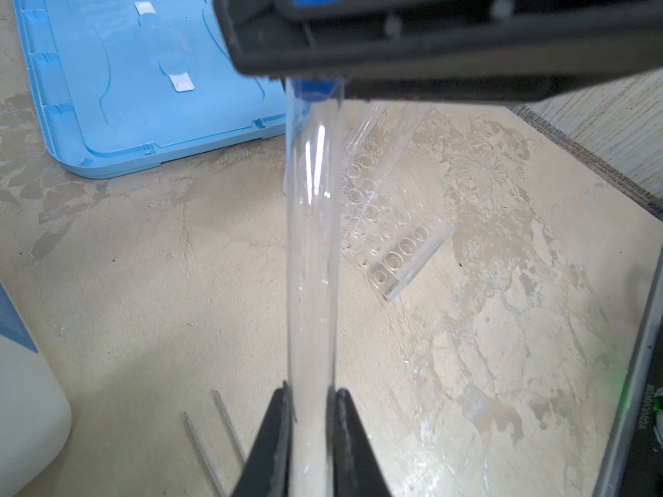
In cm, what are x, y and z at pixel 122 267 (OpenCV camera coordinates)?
(-15.2, 1.2, 21.1)

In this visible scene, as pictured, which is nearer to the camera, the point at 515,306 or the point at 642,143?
the point at 515,306

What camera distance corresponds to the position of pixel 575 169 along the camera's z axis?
1.326 feet

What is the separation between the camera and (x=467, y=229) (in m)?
0.309

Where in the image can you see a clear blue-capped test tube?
[311, 236]

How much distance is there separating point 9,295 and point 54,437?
0.096m

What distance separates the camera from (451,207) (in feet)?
1.044

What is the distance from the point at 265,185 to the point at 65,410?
0.198 m

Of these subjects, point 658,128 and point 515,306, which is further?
point 658,128

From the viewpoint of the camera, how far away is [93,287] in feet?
0.658

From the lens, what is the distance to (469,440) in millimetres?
217

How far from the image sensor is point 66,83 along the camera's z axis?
0.872 feet

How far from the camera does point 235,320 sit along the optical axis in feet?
0.702

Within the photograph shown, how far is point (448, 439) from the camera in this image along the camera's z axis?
8.42 inches

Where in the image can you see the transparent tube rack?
(391, 236)

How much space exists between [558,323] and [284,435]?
0.978ft

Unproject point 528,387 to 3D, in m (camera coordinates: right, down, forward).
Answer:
(0.152, 0.100, 0.246)

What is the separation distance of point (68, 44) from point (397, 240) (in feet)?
1.256

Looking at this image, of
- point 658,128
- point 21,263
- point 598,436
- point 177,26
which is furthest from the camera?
point 658,128
